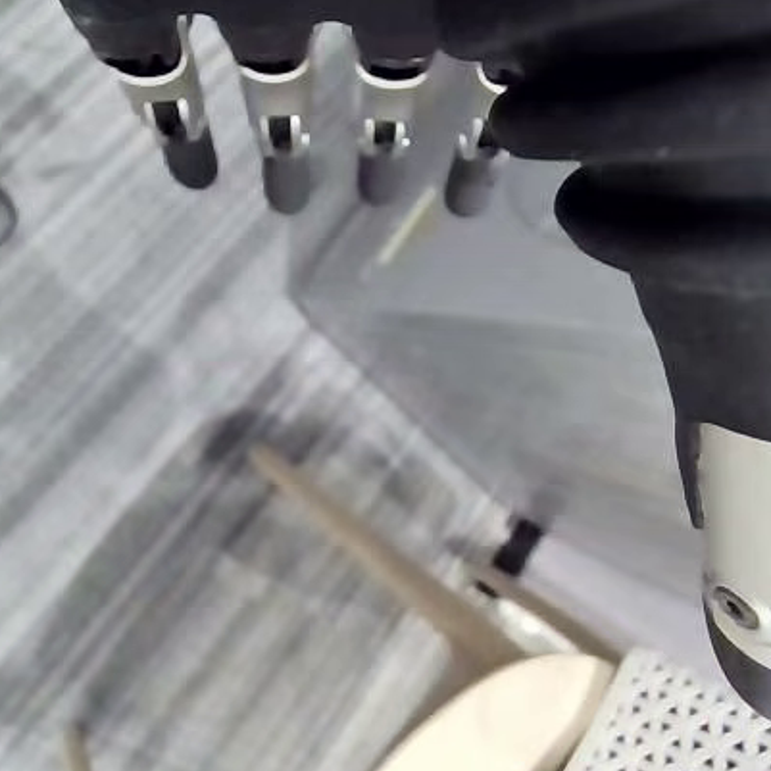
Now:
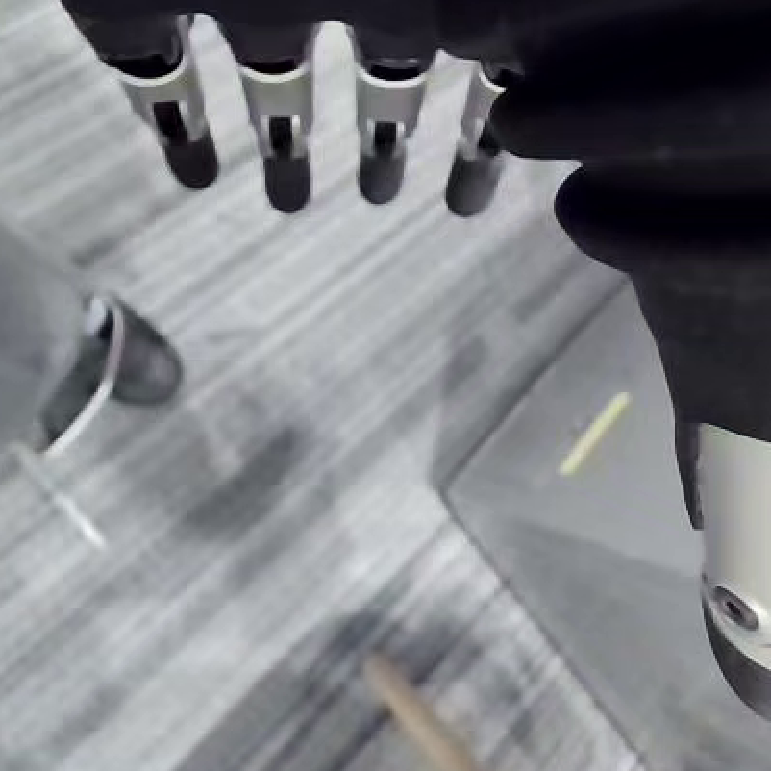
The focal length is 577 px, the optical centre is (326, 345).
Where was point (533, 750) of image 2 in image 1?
[404, 500]
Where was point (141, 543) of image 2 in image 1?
[15, 374]
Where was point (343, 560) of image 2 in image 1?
[216, 369]
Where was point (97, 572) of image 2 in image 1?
out of view
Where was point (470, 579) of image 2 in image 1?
[333, 376]
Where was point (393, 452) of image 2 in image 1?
[249, 270]
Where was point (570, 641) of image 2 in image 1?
[427, 412]
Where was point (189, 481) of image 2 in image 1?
[50, 314]
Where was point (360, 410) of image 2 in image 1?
[211, 233]
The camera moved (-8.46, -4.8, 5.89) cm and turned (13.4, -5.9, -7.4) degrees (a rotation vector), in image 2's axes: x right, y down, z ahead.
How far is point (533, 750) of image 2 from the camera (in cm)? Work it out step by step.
In image 1: (404, 500)
Lens distortion: small
With the camera's turn undone = (404, 500) rotated by (-13.4, 5.9, 7.4) degrees = (444, 676)
Shift in x = 444 − 533 = -89 px
Pixels from centre = 444 − 326 = 118 px
Depth = (focal length × move right − pixels from centre × move ahead) / shift = (577 × (-8.46) − 118 × 5.89) / (-89) = (-4881.42 − 695.02) / (-89) = -5576.44 / (-89) = 62.7 cm
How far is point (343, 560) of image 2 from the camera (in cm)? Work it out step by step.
In image 1: (216, 369)
Lens distortion: small
With the camera's turn undone = (216, 369) rotated by (-13.4, 5.9, 7.4) degrees = (263, 495)
Shift in x = 263 − 343 = -80 px
Pixels from centre = 263 − 326 = -63 px
Depth = (focal length × move right − pixels from centre × move ahead) / shift = (577 × (-8.46) − (-63) × 5.89) / (-80) = (-4881.42 − (-371.07)) / (-80) = -4510.35 / (-80) = 56.4 cm
